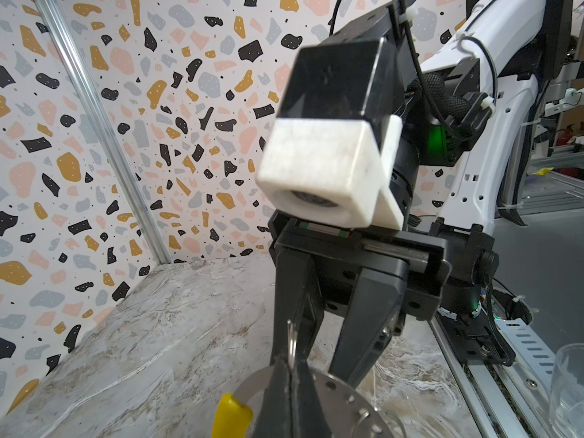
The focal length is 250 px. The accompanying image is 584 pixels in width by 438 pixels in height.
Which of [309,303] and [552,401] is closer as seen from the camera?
[309,303]

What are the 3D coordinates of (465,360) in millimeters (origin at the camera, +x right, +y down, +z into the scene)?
(241, 184, 335)

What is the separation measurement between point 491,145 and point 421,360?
0.980ft

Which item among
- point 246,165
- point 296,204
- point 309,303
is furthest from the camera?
point 246,165

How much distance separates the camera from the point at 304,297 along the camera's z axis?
0.124m

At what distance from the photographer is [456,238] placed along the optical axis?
0.352 meters

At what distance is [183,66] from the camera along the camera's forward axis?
626 mm

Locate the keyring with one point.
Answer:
(340, 392)

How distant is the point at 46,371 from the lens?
47.7 centimetres

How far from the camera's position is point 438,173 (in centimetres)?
65.1

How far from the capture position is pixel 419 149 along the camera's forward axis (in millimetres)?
207

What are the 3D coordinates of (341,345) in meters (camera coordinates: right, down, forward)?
(0.022, 0.053, 0.108)

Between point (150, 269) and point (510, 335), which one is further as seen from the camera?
point (150, 269)

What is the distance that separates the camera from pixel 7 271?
449 millimetres

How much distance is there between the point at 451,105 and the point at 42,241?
74.1cm

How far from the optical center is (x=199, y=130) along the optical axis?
0.678 meters

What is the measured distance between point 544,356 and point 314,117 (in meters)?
0.463

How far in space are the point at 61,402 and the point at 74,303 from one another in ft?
0.719
